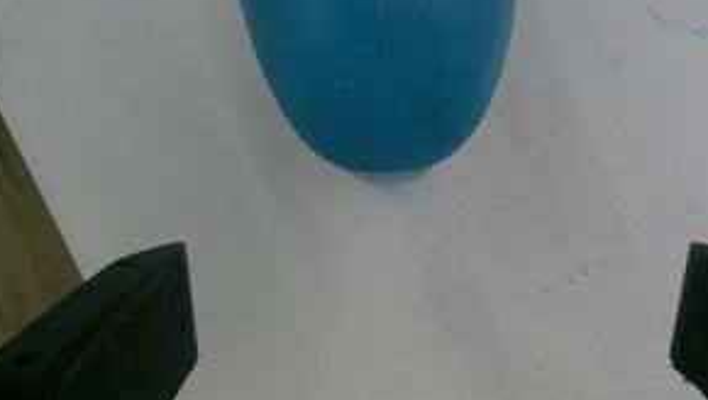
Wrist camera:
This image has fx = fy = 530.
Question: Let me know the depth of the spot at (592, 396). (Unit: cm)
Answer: 25

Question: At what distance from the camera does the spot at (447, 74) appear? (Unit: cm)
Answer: 9

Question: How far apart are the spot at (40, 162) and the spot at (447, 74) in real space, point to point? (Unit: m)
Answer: 0.24

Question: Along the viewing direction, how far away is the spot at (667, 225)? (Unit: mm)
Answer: 246

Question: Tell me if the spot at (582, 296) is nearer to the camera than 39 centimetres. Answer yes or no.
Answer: Yes.

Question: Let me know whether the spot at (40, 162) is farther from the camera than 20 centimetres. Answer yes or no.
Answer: Yes.

